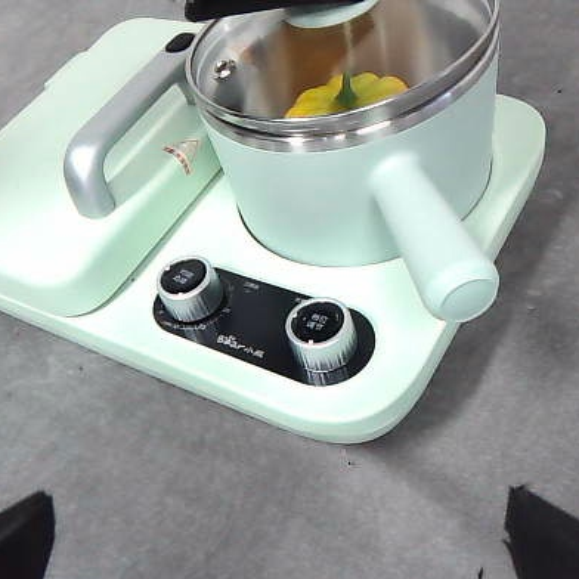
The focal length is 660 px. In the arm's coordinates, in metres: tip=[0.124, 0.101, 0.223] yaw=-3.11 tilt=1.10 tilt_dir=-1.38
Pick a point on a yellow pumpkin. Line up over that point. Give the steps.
Yellow pumpkin: pixel (343, 96)
Going straight down, the gripper lands: below the picture
Gap right in the picture: about 0.012 m
Gap up in the picture: about 0.276 m
Picture right, in the arm's axes = (cos(yaw), sin(yaw)) = (cos(-3.11), sin(-3.11)) = (-1.000, -0.032)
Picture up, in the arm's axes = (-sin(yaw), cos(yaw)) = (0.032, -1.000)
Move = gap right * picture right + gap up * picture up = 0.012 * (-1.000, -0.032) + 0.276 * (0.032, -1.000) = (-0.003, -0.276) m
New position = tip + move = (0.124, 0.101) + (-0.003, -0.276) = (0.121, -0.175) m
Distance to move = sqrt((-0.003)^2 + (-0.276)^2) = 0.276 m
Already lined up (within 0.02 m)? 0.276 >= 0.02, so no
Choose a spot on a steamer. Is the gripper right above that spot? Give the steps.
Steamer: pixel (340, 183)
Going straight down, the gripper lands: below the picture
Gap right in the picture: about 0.005 m
Gap up in the picture: about 0.211 m
Picture right, in the arm's axes = (cos(yaw), sin(yaw)) = (cos(-3.11), sin(-3.11)) = (-1.000, -0.032)
Picture up, in the arm's axes = (-sin(yaw), cos(yaw)) = (0.032, -1.000)
Move = gap right * picture right + gap up * picture up = 0.005 * (-1.000, -0.032) + 0.211 * (0.032, -1.000) = (0.002, -0.211) m
New position = tip + move = (0.124, 0.101) + (0.002, -0.211) = (0.126, -0.110) m
Distance to move = sqrt(0.002^2 + (-0.211)^2) = 0.211 m
Lined up (within 0.02 m)? 0.211 >= 0.02, so no
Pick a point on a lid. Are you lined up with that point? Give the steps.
Lid: pixel (240, 61)
Going straight down, the gripper lands: below the picture
Gap right in the picture: about -0.041 m
Gap up in the picture: about 0.306 m
Picture right, in the arm's axes = (cos(yaw), sin(yaw)) = (cos(-3.11), sin(-3.11)) = (-1.000, -0.032)
Picture up, in the arm's axes = (-sin(yaw), cos(yaw)) = (0.032, -1.000)
Move = gap right * picture right + gap up * picture up = -0.041 * (-1.000, -0.032) + 0.306 * (0.032, -1.000) = (0.051, -0.305) m
New position = tip + move = (0.124, 0.101) + (0.051, -0.305) = (0.175, -0.204) m
Distance to move = sqrt(0.051^2 + (-0.305)^2) = 0.309 m
Lined up (within 0.02 m)? 0.309 >= 0.02, so no
